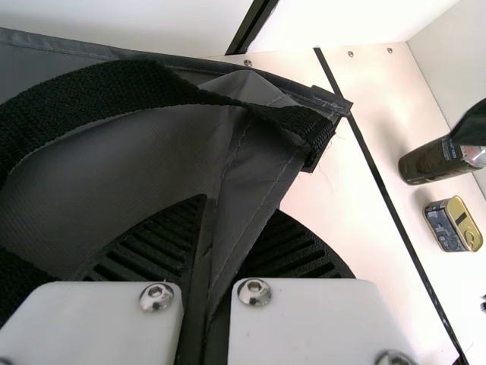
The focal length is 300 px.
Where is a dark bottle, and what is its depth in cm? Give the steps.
Pixel: (439, 160)
Endpoints: (437, 139), (447, 177)
Span in pixels = √((447 - 437)² + (177 - 139)²) = 39 px
Physical span ≈ 6.8 cm
Distance = focal length · physical span / span in pixels = 300 · 6.8 / 39 = 52.3 cm
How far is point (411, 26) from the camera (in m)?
0.660
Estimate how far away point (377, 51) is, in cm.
65.9
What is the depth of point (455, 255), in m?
0.568
